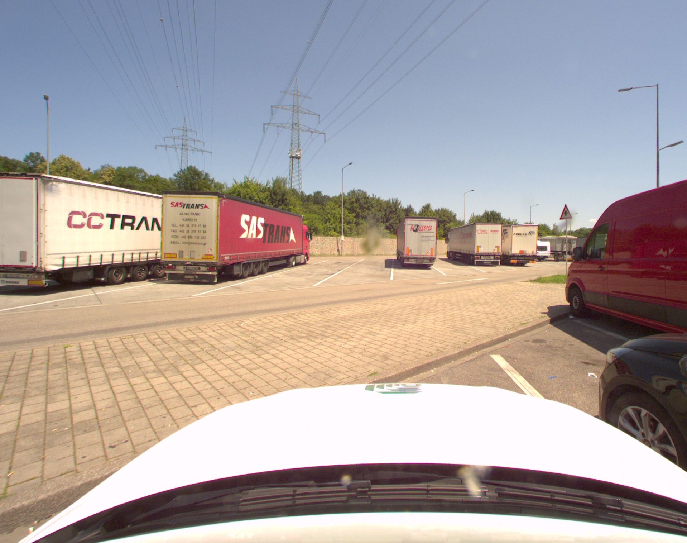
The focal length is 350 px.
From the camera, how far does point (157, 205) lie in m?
18.1

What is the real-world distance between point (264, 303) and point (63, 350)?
17.8 ft

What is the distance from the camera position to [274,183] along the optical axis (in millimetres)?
45860

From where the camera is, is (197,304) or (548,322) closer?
(548,322)

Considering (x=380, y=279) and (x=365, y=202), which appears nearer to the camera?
(x=380, y=279)

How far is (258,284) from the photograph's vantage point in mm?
16632

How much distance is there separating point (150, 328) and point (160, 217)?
9.86 metres

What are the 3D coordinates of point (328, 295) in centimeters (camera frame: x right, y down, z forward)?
(-45, 81, 1236)

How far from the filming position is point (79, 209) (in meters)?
14.0

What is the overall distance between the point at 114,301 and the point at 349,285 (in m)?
8.43

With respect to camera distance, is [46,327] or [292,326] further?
[46,327]

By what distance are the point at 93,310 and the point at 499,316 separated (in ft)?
34.5

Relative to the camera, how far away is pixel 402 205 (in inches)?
2469

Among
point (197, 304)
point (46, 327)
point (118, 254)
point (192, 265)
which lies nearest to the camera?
point (46, 327)

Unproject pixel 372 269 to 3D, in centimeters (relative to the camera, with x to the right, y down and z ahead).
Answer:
(229, -15, 2597)

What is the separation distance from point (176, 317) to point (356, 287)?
756 centimetres

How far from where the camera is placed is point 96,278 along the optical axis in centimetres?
1550

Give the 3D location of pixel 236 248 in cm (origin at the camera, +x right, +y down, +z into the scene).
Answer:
(-502, -115, 1753)

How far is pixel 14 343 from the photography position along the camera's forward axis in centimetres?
653

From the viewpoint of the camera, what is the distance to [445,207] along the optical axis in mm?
71495

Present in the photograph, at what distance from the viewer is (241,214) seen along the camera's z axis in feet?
58.7

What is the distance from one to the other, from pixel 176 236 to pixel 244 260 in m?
3.39

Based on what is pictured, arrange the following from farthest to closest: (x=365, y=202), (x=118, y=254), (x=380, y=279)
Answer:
(x=365, y=202), (x=380, y=279), (x=118, y=254)
